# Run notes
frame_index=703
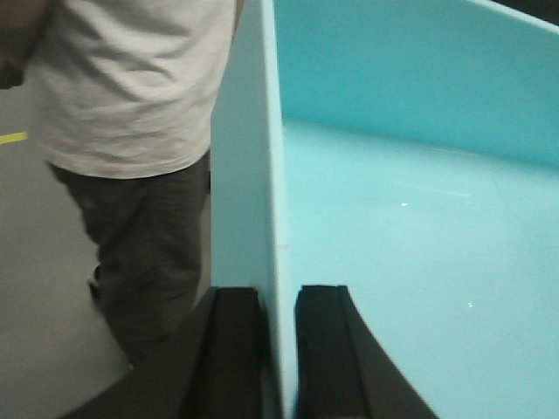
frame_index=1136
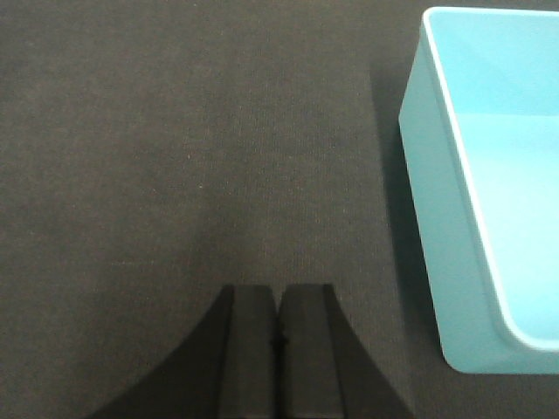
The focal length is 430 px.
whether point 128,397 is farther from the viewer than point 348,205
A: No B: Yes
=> A
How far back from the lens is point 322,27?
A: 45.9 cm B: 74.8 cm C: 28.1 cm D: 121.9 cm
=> A
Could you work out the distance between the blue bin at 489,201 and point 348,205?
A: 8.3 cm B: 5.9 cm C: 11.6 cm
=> C
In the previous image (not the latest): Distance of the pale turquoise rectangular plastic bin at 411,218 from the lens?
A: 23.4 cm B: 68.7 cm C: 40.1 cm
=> A
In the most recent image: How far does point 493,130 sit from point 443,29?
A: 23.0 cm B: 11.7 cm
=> B
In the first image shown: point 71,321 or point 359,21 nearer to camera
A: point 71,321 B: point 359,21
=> B
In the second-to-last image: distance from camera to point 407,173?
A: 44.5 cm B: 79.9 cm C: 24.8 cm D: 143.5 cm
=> C
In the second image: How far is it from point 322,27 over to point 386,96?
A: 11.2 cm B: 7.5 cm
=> A
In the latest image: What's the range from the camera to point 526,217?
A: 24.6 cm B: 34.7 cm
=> B
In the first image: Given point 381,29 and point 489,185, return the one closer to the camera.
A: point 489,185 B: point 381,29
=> B
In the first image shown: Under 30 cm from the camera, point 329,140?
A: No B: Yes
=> B
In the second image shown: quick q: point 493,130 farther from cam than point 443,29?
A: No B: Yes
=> B
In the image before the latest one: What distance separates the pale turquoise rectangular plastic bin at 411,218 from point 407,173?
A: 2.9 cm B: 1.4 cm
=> A
